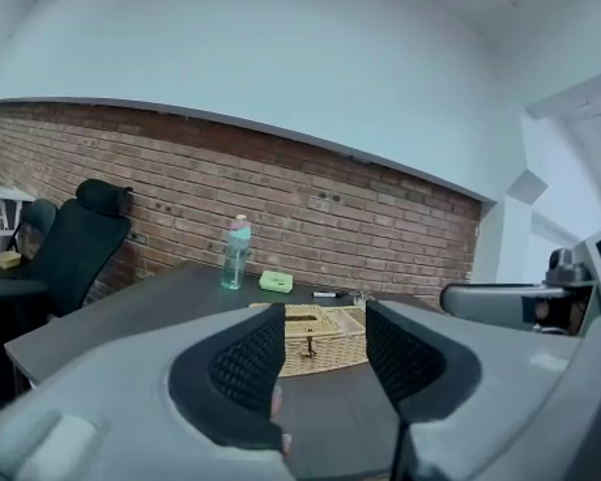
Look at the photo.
Estimate, in the real 3D scene, the distance from the box near <312, 332> to the surface at <499, 147>.
Options: 1.615 meters | 1.025 meters | 2.546 meters | 0.651 meters
1.615 meters
Of the surface at <238, 181> and the box near <312, 332>, which is a longer way from the camera?
Options: the surface at <238, 181> | the box near <312, 332>
the surface at <238, 181>
Estimate how far from the lens the surface at <414, 135> is.
Options: 0.811 meters | 1.258 meters | 3.025 meters | 1.951 meters
0.811 meters
From this vantage point, how far off is the surface at <289, 124>?
Options: 1.403 meters | 0.770 meters
0.770 meters
Estimate how far from the lens the surface at <422, 250> is.
Options: 0.631 meters | 2.731 meters | 1.029 meters | 1.676 meters
1.029 meters
Tell me the distance between the camera and the surface at <298, 378>.
Options: 0.368 meters | 0.207 meters
0.368 meters
